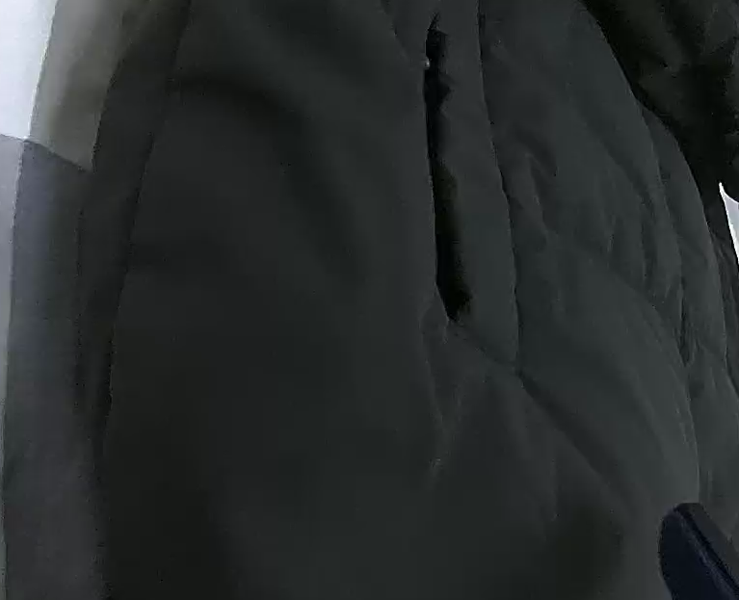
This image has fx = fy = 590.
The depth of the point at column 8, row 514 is 9.5 centimetres.
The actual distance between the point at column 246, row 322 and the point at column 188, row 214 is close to 1.9 centimetres.
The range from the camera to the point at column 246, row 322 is 8.7 centimetres.
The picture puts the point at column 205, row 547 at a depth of 7.5 centimetres.
